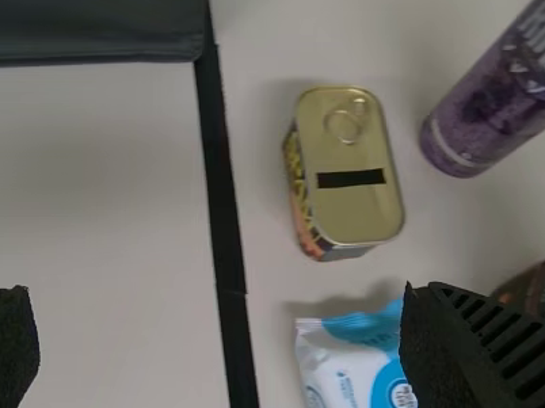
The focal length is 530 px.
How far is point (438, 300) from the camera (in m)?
0.107
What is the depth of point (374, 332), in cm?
30.3
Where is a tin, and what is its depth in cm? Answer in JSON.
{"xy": [345, 193], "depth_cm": 31.2}
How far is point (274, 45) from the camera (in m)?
0.383
